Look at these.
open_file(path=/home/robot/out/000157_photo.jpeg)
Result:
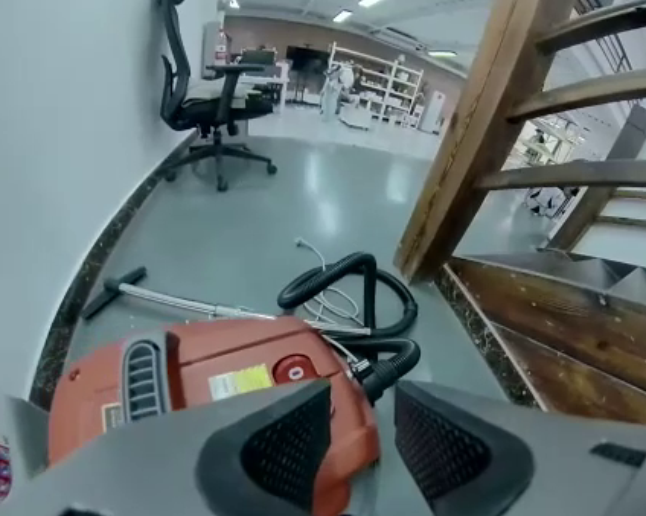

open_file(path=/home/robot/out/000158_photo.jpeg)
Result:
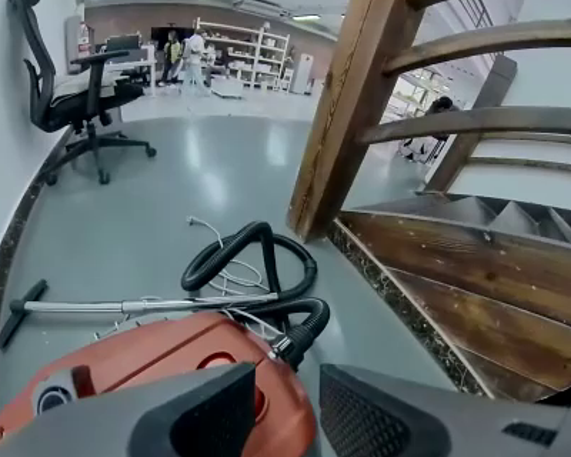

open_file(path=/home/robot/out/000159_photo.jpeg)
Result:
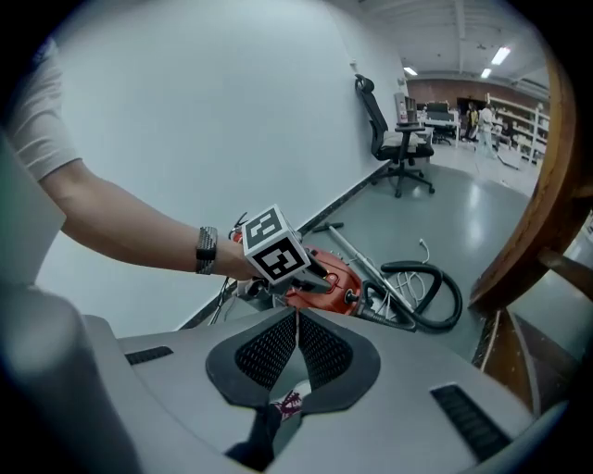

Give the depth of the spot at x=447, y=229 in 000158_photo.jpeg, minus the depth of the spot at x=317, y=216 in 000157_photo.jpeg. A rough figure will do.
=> -0.7 meters
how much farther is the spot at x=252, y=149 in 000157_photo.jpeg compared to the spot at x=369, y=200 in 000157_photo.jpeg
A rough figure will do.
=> 0.4 meters
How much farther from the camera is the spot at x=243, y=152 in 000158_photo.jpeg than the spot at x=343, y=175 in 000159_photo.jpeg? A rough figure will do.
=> 0.4 meters
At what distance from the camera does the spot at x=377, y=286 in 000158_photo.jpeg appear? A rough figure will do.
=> 0.8 meters
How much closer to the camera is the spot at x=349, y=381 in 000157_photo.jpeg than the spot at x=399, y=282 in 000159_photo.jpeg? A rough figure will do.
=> 0.5 meters
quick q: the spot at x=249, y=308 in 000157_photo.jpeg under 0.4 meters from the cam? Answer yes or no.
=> no
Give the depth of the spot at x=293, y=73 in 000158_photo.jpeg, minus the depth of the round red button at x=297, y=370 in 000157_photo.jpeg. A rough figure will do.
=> 5.3 meters
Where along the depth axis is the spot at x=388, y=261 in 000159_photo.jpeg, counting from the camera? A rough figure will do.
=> 0.8 meters
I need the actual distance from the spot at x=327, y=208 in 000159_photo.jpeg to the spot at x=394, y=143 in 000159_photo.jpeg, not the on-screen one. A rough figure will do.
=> 0.9 meters
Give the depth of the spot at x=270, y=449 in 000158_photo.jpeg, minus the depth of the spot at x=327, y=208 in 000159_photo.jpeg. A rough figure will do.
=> -1.1 meters
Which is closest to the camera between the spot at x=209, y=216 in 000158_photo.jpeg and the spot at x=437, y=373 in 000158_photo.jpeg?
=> the spot at x=437, y=373 in 000158_photo.jpeg
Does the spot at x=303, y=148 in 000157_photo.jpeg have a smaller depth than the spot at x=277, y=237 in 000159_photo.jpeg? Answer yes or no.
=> no
